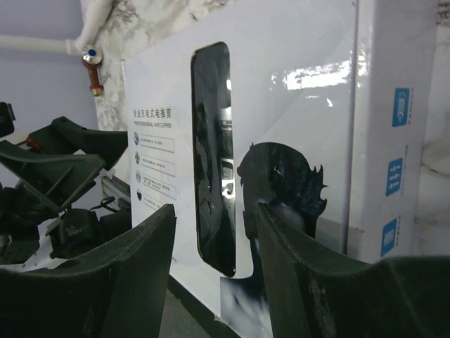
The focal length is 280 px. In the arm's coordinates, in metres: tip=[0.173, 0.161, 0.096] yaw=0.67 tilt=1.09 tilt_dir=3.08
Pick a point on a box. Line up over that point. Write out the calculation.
Box: at (260, 105)
Going straight down, the gripper lands at: (249, 198)
Gap right in the picture ≈ 0.010 m
Gap up in the picture ≈ 0.052 m
Picture right, in the arm's axes = (cos(yaw), sin(yaw)) = (cos(0.67), sin(0.67)) = (0.784, 0.621)
Picture up, in the arm's axes = (-sin(yaw), cos(yaw)) = (-0.621, 0.784)
Move = gap right · picture right + gap up · picture up = 0.010 · (0.784, 0.621) + 0.052 · (-0.621, 0.784) = (-0.024, 0.047) m
Goal = tip + move = (0.173, 0.161) + (-0.024, 0.047) = (0.149, 0.208) m
Distance to move = √((-0.024)² + 0.047²) = 0.053 m
Lined up before moving (within 0.02 m)? 0.053 ≥ 0.02, so no
